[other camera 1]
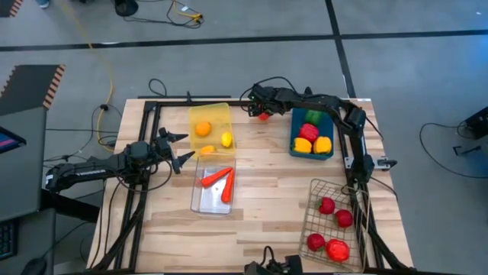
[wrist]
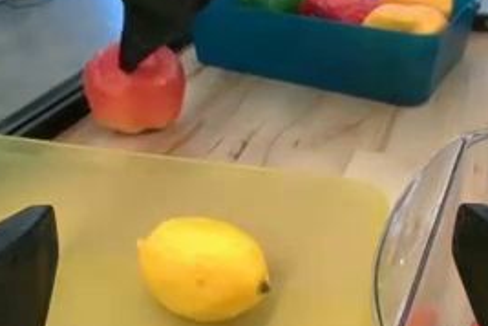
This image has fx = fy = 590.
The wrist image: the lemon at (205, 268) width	6.2 cm
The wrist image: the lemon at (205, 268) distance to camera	27.3 cm
